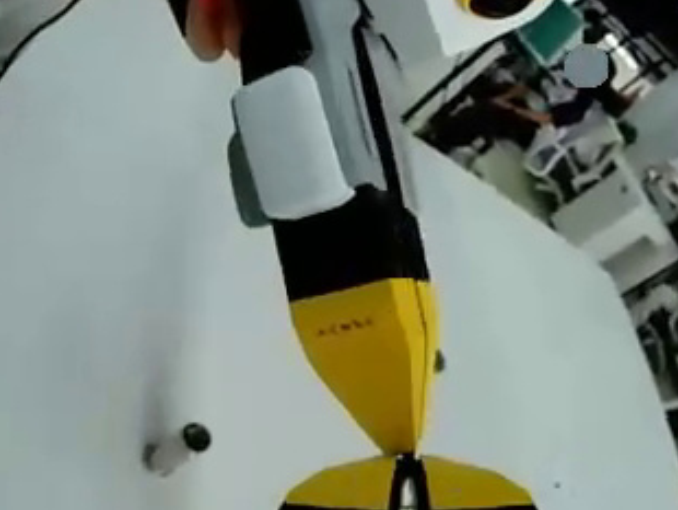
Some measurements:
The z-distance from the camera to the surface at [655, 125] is 429.1 cm.
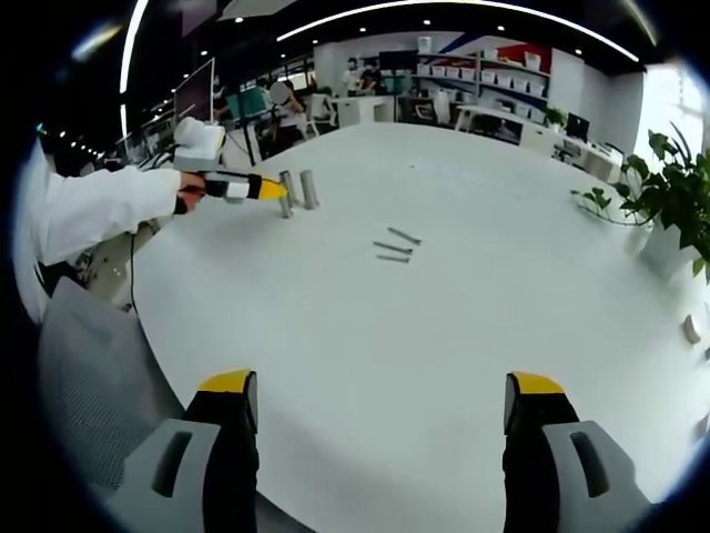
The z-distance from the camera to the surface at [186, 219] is 42.0 cm.
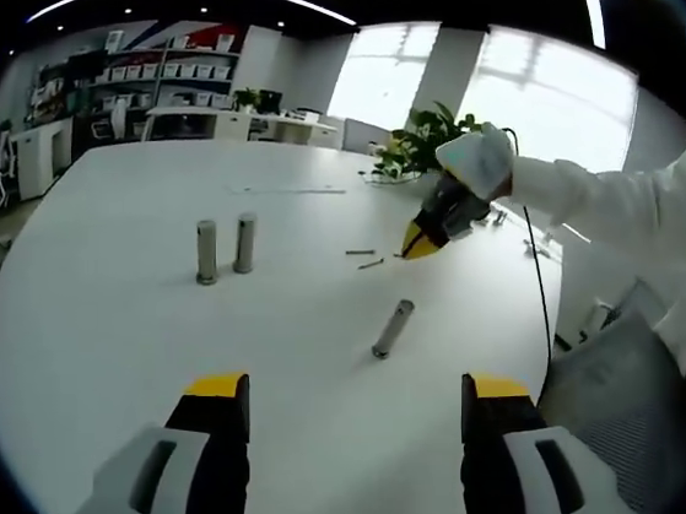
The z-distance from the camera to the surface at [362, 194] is 67.3 cm.
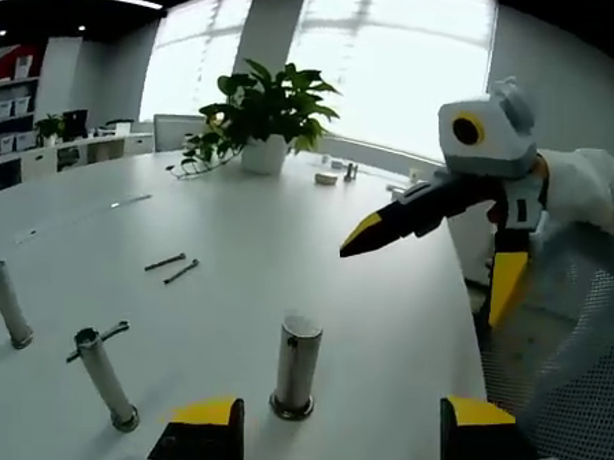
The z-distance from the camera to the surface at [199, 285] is 25.8 cm.
